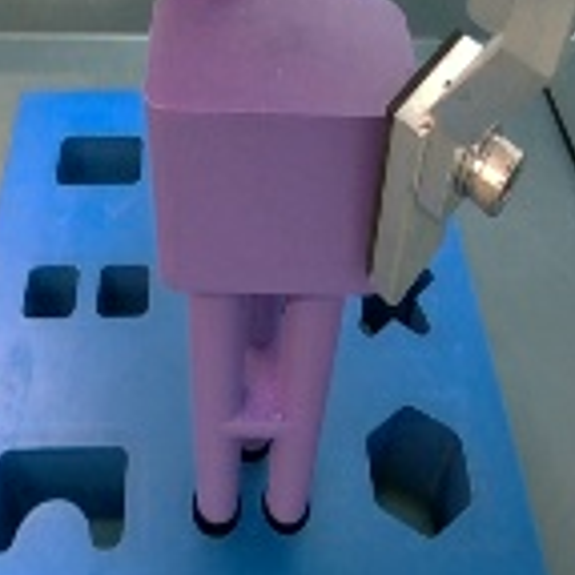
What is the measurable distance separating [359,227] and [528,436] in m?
0.223

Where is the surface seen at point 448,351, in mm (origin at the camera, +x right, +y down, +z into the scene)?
(71, 21, 279)

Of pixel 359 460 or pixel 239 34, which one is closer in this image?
pixel 239 34

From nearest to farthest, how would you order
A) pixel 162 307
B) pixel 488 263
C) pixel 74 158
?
pixel 162 307
pixel 74 158
pixel 488 263

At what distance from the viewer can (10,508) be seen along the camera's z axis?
246mm

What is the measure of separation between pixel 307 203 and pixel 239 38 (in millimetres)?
29

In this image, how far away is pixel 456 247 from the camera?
0.311 metres

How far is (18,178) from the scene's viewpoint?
12.27 inches

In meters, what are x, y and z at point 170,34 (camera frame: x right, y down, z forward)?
(-0.024, -0.039, 0.127)

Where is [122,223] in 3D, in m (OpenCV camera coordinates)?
(-0.080, -0.023, 0.301)

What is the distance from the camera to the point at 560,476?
1.016 feet

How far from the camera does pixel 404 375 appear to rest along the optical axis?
0.271 m

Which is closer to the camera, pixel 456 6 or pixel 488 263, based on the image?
pixel 488 263

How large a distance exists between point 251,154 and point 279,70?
0.045 feet

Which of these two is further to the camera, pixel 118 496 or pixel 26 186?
pixel 26 186

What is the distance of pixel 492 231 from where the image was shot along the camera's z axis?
1.278 ft

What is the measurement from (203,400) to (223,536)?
0.214ft

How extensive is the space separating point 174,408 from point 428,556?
10.7 centimetres

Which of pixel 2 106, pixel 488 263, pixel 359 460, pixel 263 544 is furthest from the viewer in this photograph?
pixel 2 106

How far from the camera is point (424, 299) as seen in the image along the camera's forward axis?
0.960 ft

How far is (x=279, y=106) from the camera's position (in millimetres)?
118

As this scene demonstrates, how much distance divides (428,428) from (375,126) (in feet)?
0.547

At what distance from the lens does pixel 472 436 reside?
0.850 feet
